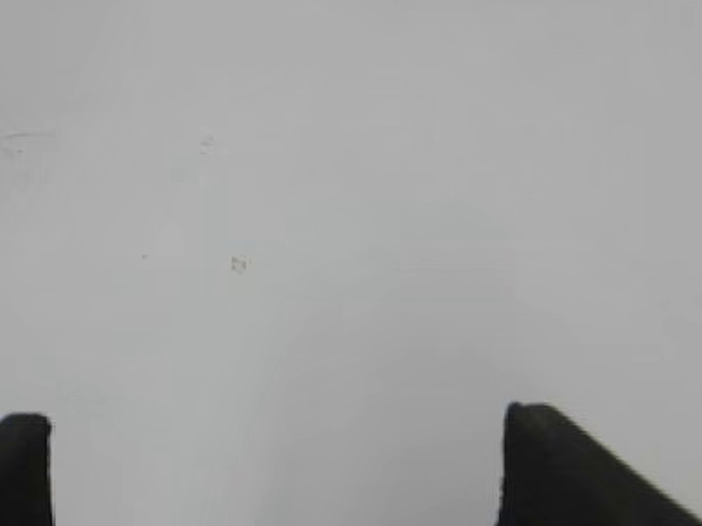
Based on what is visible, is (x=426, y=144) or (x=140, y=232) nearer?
(x=140, y=232)

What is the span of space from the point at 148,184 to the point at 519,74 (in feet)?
0.698

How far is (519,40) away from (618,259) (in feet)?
0.523

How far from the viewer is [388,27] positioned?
518mm

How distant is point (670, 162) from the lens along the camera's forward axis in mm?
461

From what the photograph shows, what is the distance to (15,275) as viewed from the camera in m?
0.396

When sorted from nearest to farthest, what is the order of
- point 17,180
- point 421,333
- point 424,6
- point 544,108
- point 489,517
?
1. point 489,517
2. point 421,333
3. point 17,180
4. point 544,108
5. point 424,6

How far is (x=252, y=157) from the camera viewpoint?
17.73 inches

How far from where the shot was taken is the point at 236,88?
48.2 cm

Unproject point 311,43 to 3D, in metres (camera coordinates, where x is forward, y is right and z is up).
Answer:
(0.507, -0.023, 0.125)

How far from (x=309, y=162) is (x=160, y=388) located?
0.147 m

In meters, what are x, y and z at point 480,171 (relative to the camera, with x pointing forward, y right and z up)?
(0.452, 0.065, 0.046)

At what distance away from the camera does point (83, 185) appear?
0.433m

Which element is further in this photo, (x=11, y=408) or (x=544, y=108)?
(x=544, y=108)

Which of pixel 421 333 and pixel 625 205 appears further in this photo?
pixel 625 205

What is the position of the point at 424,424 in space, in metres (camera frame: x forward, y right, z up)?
(0.362, 0.030, -0.066)

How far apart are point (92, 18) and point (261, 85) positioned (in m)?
0.115

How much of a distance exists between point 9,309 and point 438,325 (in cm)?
19.2

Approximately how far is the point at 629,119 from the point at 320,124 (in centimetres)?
16.2

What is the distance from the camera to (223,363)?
0.374 meters

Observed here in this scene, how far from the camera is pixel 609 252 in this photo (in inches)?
16.67

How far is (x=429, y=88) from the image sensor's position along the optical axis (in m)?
0.489

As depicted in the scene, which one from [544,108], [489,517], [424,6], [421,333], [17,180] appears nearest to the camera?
[489,517]
